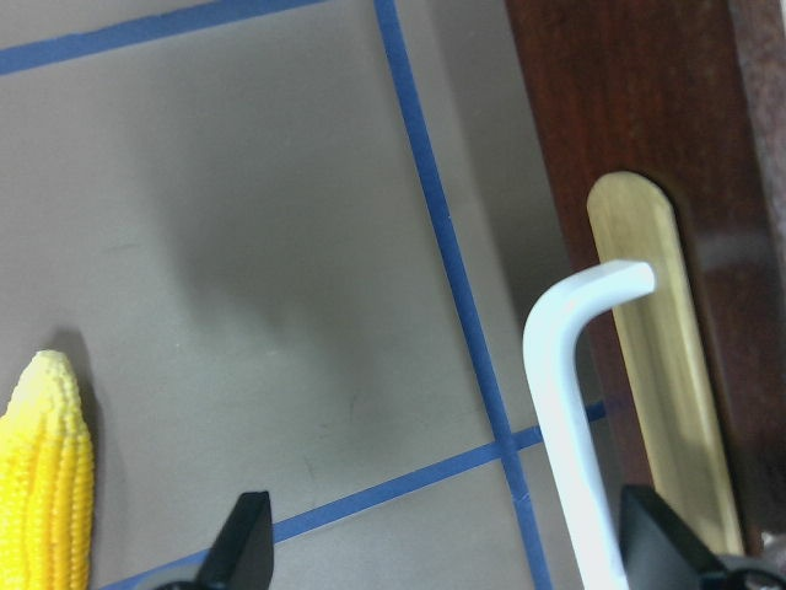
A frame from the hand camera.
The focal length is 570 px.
Camera view: the white curved handle left or right of the gripper?
A: left B: right
Answer:
B
Are the gripper fingertips closer than 4.7 centimeters to the brass-coloured plate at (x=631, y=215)?
A: Yes B: No
Answer:
B
Please tell me if, in the camera image, the end effector must shift up or down to be aimed at the white curved handle.
A: down B: up
Answer:
B
camera to the white curved handle distance pls
A: 21.4 centimeters B: 14.5 centimeters
Answer:
B
